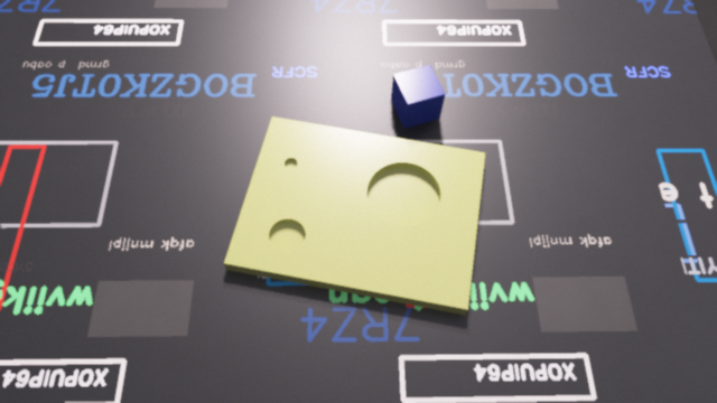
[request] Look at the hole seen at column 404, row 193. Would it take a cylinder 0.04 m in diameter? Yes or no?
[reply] yes
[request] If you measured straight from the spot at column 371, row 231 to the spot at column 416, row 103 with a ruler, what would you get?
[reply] approximately 0.10 m
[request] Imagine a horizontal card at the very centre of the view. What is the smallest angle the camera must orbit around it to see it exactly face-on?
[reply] approximately 29 deg
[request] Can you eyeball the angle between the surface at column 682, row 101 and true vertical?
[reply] approximately 90 deg
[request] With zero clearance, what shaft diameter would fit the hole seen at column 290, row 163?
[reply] approximately 0.01 m
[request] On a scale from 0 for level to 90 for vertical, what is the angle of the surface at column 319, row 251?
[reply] approximately 0 deg
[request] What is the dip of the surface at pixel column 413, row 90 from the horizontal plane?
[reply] approximately 0 deg
